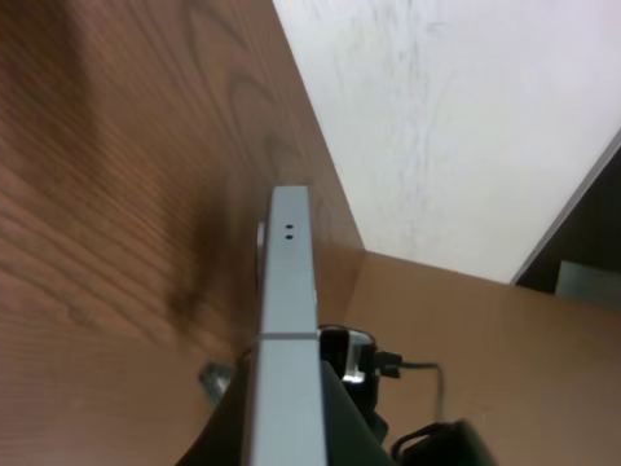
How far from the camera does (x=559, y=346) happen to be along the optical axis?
0.949 metres

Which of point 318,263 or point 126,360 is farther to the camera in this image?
point 318,263

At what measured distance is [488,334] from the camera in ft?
3.269

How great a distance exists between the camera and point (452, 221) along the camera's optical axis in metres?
0.805

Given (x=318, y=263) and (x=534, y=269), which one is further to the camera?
(x=534, y=269)

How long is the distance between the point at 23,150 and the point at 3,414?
0.163m

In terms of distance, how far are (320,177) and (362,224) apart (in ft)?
1.044

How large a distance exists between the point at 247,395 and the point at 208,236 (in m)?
0.360

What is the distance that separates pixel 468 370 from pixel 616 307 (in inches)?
13.78

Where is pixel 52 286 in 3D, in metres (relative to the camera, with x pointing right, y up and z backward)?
(-0.166, -0.034, -0.262)

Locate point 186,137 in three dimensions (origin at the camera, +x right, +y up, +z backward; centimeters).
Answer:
(-10.5, 8.0, -35.1)

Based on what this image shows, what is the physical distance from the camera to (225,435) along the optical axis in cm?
6.2

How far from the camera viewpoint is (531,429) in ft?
2.972

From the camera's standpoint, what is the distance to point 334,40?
0.454 meters

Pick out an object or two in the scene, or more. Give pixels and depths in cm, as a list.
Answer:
- pale wall (461, 118): 51.3 cm

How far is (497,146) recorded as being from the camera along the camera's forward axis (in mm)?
545

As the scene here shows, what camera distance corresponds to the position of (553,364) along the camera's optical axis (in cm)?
94.0

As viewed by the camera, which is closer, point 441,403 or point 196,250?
point 196,250
